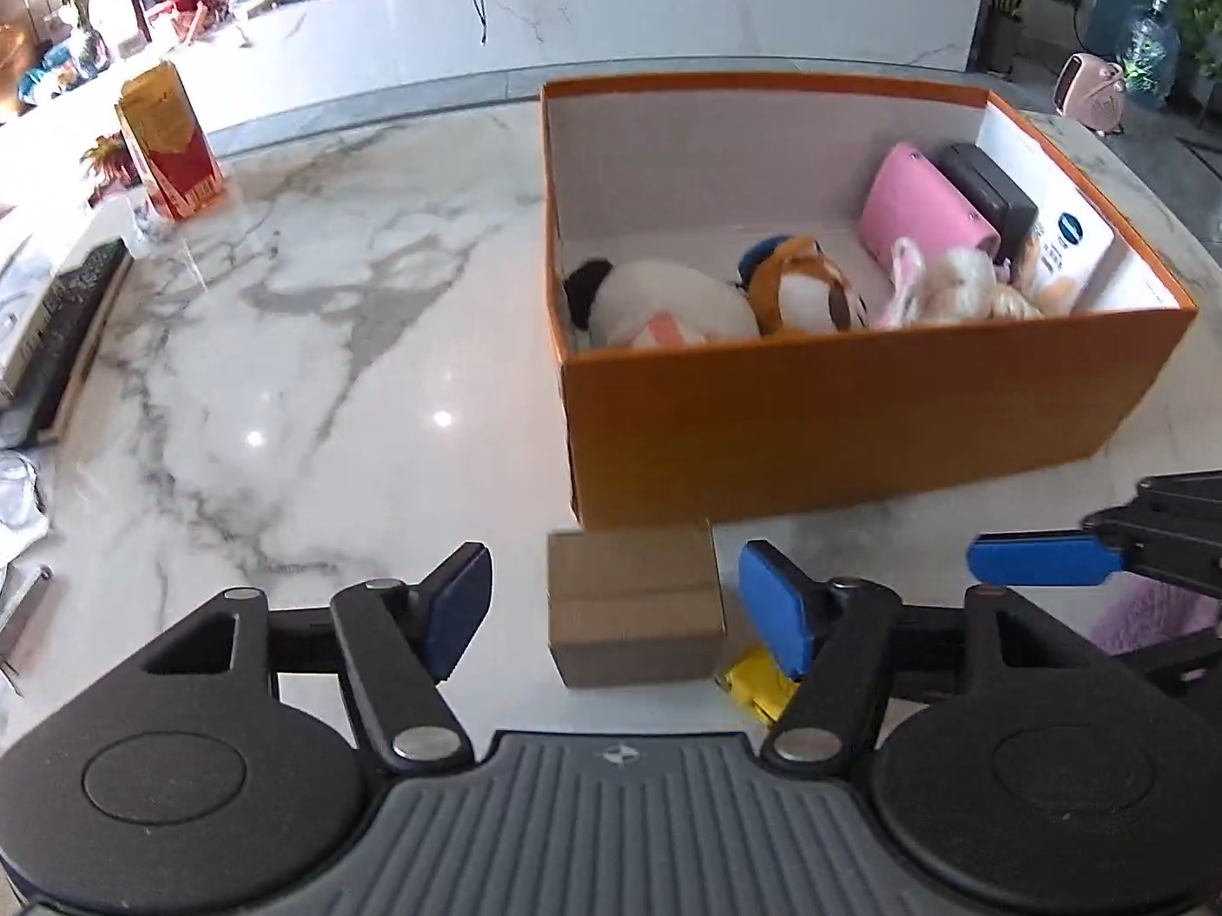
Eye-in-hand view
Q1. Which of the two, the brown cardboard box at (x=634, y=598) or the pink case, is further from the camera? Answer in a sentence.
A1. It's the pink case.

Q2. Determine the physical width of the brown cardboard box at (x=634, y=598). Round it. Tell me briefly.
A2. Around 6 cm, I'd say.

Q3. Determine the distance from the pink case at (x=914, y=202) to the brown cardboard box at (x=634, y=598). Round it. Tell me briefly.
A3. Just about 29 cm.

